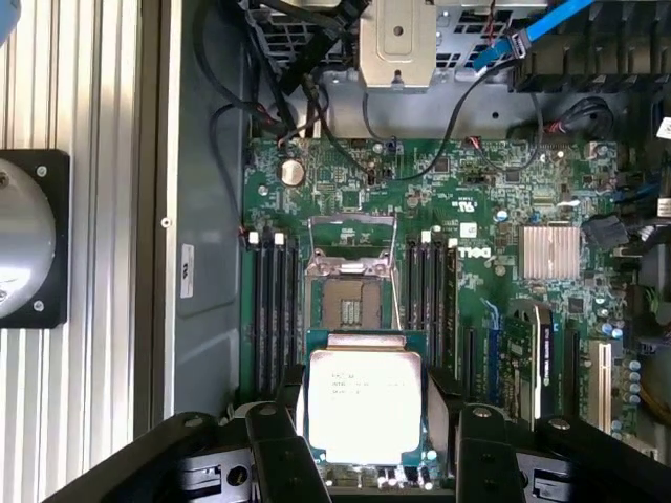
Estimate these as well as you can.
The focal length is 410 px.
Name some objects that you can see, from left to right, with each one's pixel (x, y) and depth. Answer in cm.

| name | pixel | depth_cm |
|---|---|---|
| round metal disc | [27, 231] | 34.2 |
| black cable | [213, 137] | 26.7 |
| black cable | [253, 109] | 28.5 |
| black RAM slot | [261, 256] | 34.3 |
| black RAM slot | [279, 308] | 34.1 |
| round metal disc | [291, 173] | 34.2 |
| black RAM slot | [294, 271] | 34.2 |
| black RAM slot | [409, 298] | 33.6 |
| black RAM slot | [416, 265] | 33.9 |
| black RAM slot | [438, 258] | 33.5 |
| black RAM slot | [451, 280] | 32.5 |
| black RAM slot | [470, 334] | 33.2 |
| green expansion card | [498, 274] | 33.8 |
| blue cable | [503, 46] | 23.1 |
| silver heatsink | [547, 253] | 32.7 |
| black RAM slot | [570, 406] | 32.9 |

